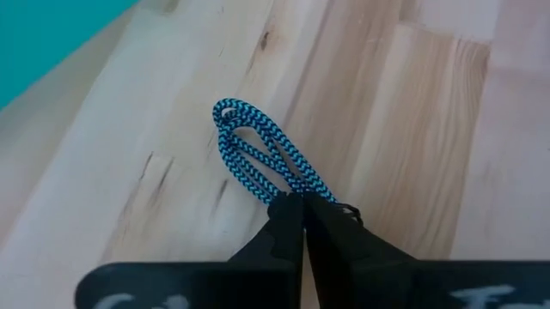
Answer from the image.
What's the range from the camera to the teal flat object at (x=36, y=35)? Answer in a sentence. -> It's about 4.8 inches away.
